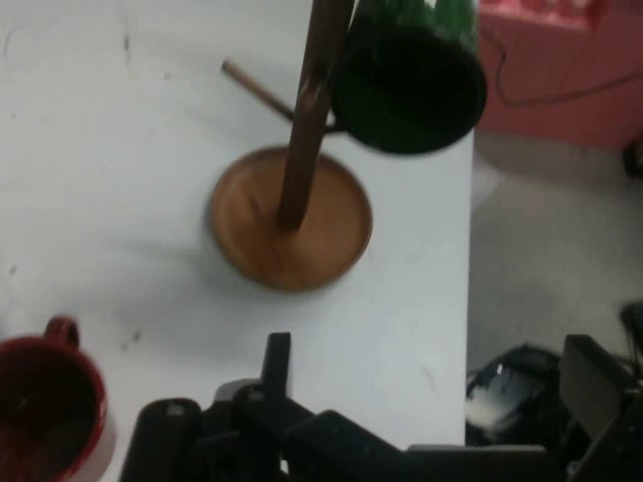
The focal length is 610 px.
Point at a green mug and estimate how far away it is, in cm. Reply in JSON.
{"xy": [409, 85], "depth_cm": 42.1}
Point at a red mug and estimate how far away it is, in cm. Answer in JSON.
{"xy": [56, 427], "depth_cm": 45.6}
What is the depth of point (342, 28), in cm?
34.6
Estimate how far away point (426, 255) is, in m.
0.581
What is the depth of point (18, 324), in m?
0.494
